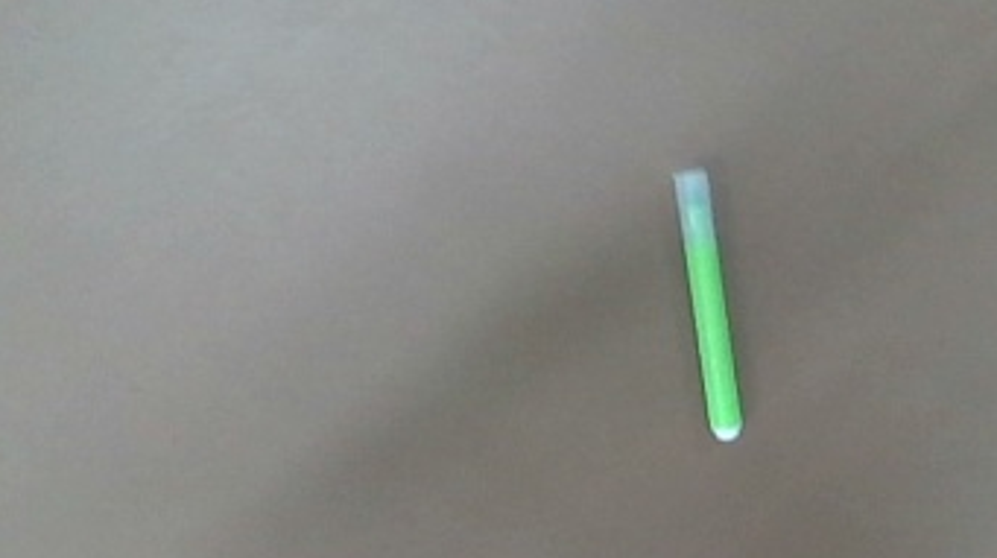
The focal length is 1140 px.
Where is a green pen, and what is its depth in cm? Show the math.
Position in the image: (691, 185)
Edges: (690, 169), (727, 438)
Size in pixels = √((727 − 690)² + (438 − 169)²) = 272 px
Real size ≈ 13.4 cm
Distance from the camera = focal length × real size ÷ size in pixels = 1140 × 13.4 ÷ 272 = 56.2 cm
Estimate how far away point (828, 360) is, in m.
0.560
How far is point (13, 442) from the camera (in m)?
0.532
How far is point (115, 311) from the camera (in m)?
0.520
